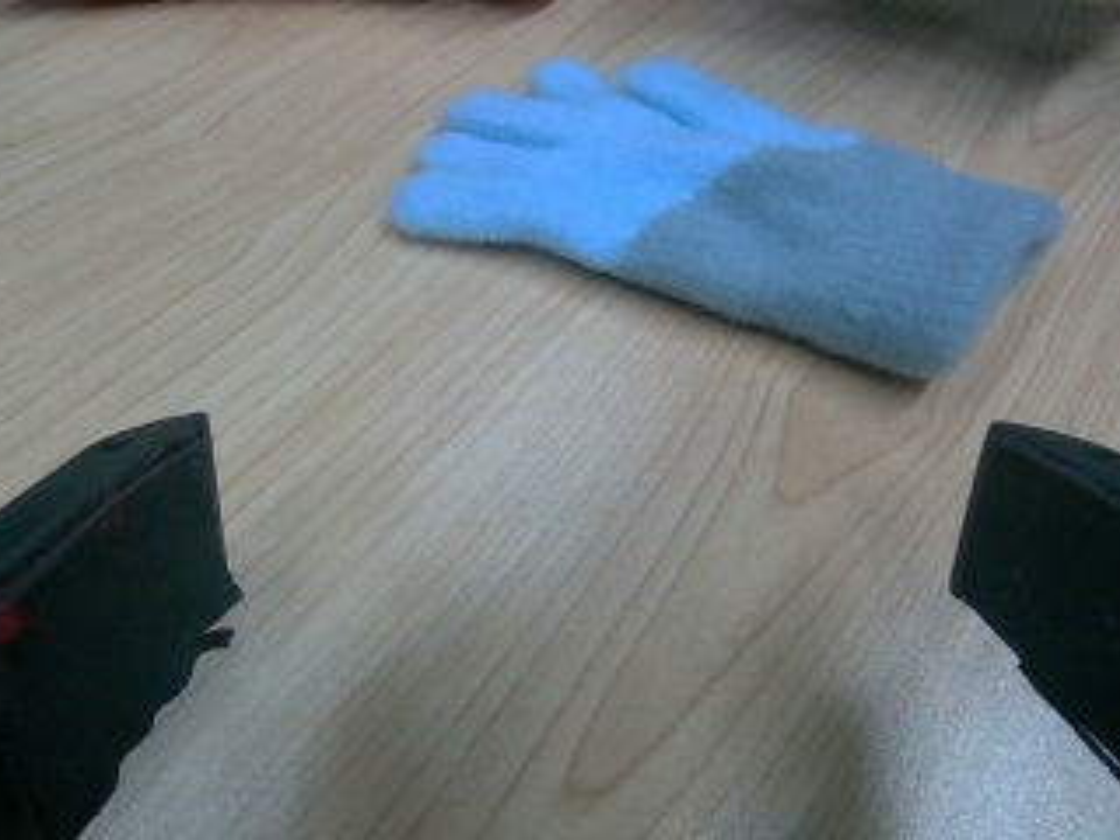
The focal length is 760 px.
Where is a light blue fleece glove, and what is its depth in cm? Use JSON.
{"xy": [768, 218], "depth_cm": 15.2}
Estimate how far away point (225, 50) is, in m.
0.23
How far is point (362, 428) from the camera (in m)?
0.14
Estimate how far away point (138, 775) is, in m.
0.11
